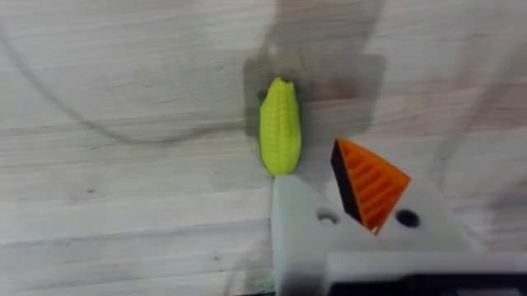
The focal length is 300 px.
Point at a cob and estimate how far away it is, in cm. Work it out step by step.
Position in the image: (280, 127)
Edges: (259, 127), (300, 127)
Size in the image = 300 - 259 = 41 px
True size: about 3.1 cm
Distance = focal length * true size / size in the image = 300 * 3.1 / 41 = 22.7 cm
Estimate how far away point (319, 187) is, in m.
0.287
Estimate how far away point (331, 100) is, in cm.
24.0
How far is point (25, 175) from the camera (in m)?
0.262
